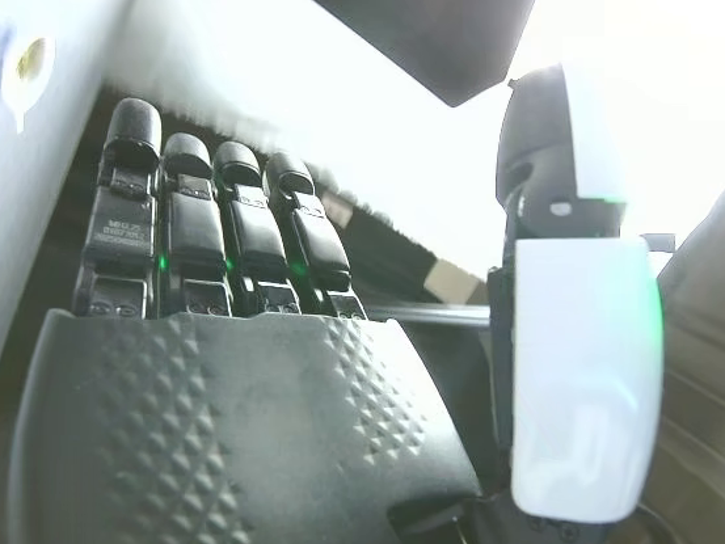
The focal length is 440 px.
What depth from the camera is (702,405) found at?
5.104 ft

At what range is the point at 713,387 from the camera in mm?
1542

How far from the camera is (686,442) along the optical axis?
1.567 meters

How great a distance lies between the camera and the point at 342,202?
1.948 feet

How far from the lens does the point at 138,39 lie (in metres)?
0.494

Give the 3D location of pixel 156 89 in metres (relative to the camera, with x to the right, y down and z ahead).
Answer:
(-0.243, -0.215, 0.525)

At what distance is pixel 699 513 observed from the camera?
148.0cm

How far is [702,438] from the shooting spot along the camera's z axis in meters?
1.528

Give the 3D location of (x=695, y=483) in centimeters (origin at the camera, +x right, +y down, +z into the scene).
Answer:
(122.8, 77.6, 151.2)

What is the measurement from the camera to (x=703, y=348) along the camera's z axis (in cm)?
159.9

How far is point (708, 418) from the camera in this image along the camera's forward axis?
152.9cm

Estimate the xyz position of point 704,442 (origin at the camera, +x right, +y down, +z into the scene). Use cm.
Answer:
(125.8, 62.4, 151.9)
